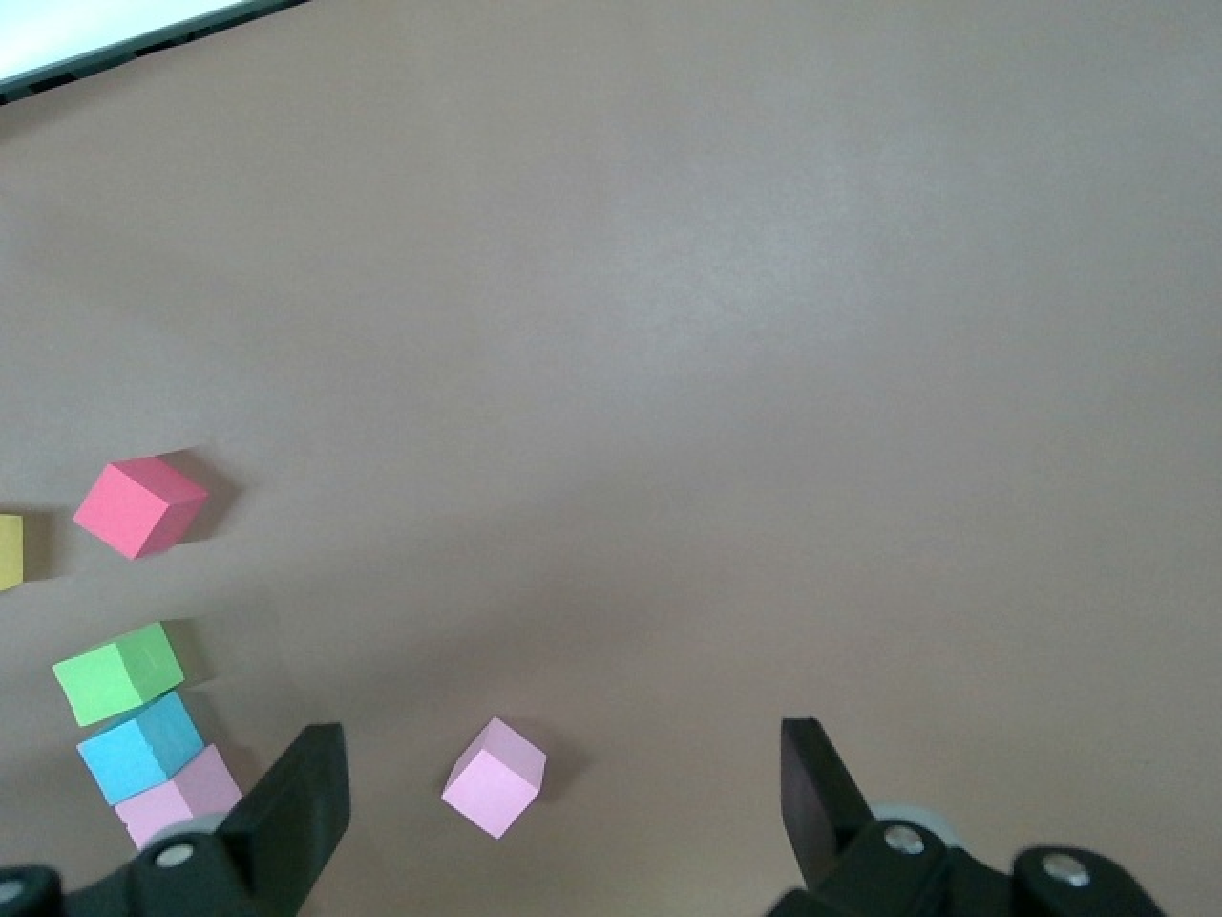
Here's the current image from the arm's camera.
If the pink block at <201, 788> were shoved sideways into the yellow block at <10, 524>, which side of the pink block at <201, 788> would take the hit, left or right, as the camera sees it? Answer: Left.
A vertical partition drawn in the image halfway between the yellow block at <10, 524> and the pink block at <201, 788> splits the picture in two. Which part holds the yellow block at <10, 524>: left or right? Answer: Left.
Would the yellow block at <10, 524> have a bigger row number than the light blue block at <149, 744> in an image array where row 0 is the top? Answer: No.
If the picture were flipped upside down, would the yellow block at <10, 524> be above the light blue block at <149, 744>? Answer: No.
